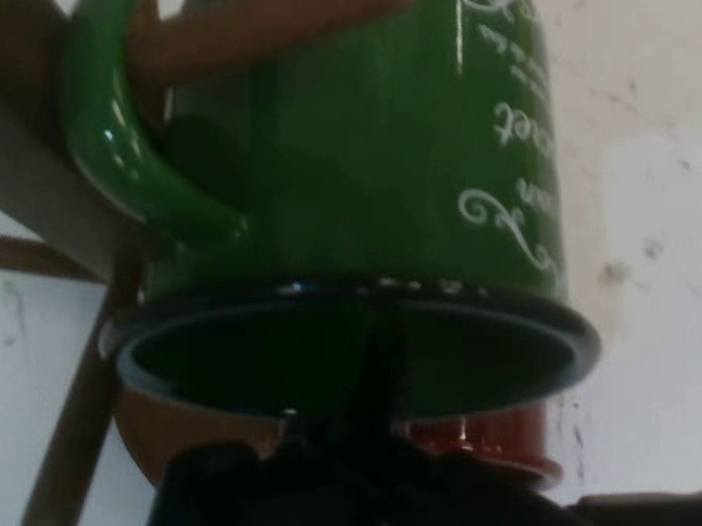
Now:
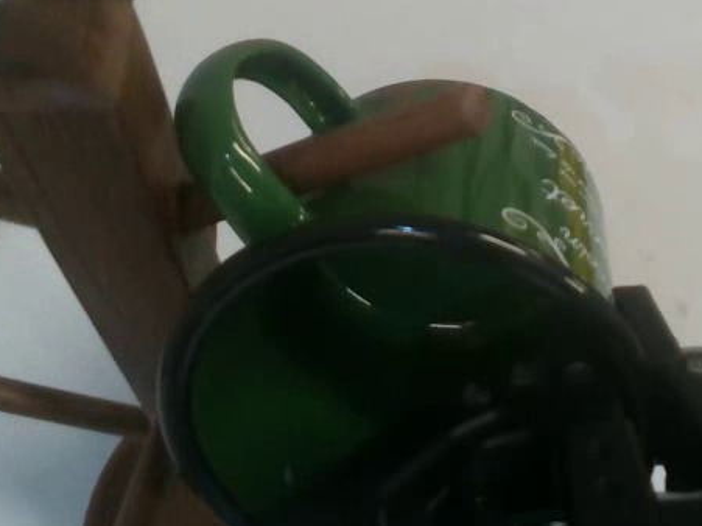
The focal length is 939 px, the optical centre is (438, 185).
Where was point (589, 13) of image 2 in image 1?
out of view
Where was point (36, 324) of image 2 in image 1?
hidden
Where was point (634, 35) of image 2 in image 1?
out of view
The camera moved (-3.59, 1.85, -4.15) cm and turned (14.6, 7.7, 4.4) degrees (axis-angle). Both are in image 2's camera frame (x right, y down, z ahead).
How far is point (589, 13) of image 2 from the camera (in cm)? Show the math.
Match in image 1: out of view, so can't triangulate
Depth ≈ 58.9 cm
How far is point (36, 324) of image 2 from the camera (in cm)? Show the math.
Match in image 1: hidden, so can't triangulate
Depth ≈ 45.6 cm
